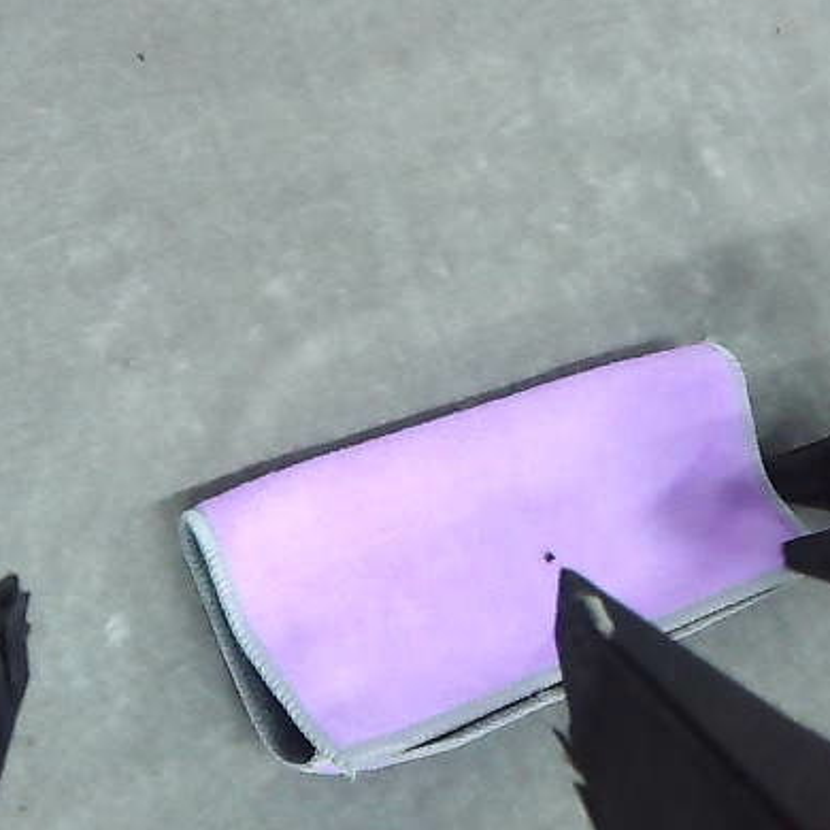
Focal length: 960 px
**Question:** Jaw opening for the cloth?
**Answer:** 10.7 cm.

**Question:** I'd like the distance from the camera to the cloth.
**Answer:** 36.7 cm.

